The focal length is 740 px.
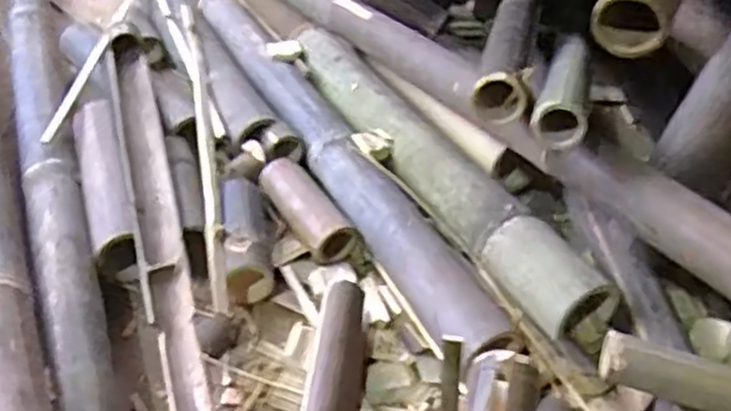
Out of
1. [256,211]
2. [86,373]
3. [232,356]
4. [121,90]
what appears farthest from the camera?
[121,90]

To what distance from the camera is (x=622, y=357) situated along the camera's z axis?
23.72 inches

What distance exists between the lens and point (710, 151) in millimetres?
658

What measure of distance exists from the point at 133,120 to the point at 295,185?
222mm

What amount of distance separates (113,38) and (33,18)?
0.948ft

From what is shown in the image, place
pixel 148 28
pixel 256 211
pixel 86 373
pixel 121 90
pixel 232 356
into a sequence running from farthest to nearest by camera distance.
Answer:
pixel 148 28, pixel 121 90, pixel 256 211, pixel 232 356, pixel 86 373

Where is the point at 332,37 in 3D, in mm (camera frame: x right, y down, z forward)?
(-47, -238, 1045)

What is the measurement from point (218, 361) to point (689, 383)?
0.43 meters

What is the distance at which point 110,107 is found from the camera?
0.93m

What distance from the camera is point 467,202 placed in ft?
2.63

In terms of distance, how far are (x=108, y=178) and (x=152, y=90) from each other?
0.16m

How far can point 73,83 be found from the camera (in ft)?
3.25

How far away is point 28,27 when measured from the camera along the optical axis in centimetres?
115.6

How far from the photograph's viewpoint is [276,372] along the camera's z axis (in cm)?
72.9

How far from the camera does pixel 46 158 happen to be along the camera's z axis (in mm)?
888

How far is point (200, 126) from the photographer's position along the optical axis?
2.996 feet

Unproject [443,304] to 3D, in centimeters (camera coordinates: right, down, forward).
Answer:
(7.5, 9.4, 70.3)

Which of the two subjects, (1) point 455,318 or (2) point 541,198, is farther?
(2) point 541,198

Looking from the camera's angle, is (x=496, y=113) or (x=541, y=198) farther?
(x=541, y=198)

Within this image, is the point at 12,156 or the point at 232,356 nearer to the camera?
the point at 232,356

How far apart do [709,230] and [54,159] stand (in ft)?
2.36

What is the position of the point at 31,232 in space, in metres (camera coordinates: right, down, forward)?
(-0.350, 0.028, 0.775)

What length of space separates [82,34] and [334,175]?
1.634 feet
